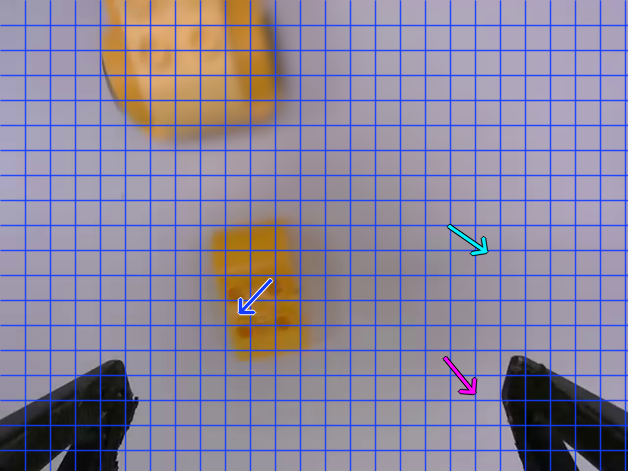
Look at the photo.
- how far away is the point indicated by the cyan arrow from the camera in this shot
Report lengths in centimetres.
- 18.0 centimeters.
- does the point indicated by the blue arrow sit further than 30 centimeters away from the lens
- No.
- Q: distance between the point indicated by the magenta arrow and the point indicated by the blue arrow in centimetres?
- 12.8 centimeters.
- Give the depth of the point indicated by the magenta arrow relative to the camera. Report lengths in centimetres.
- 19.6 centimeters.
